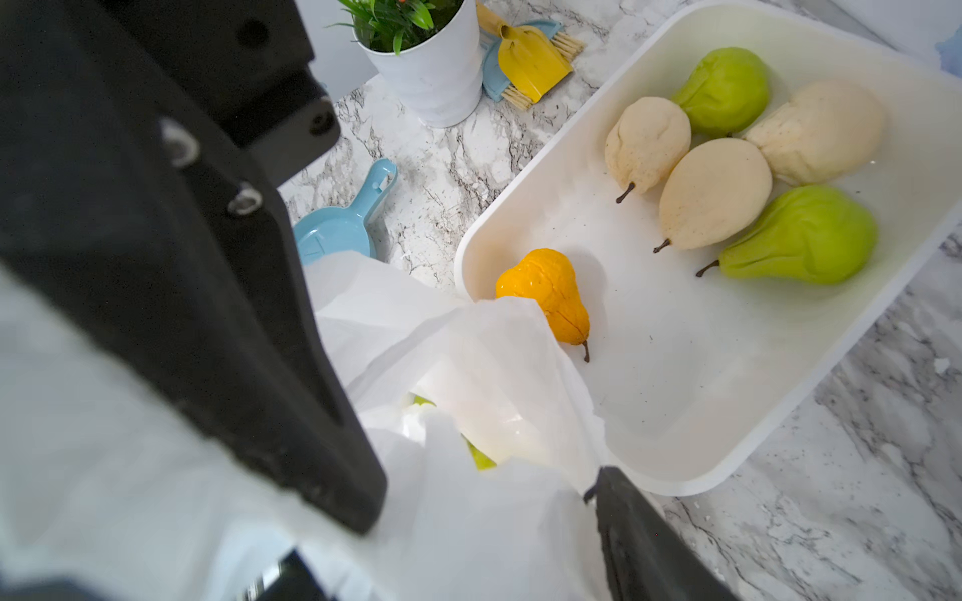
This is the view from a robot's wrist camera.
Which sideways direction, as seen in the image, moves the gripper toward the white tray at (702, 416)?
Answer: Right.
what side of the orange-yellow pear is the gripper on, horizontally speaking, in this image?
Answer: Left.
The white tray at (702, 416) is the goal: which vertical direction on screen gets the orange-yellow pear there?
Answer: Down.
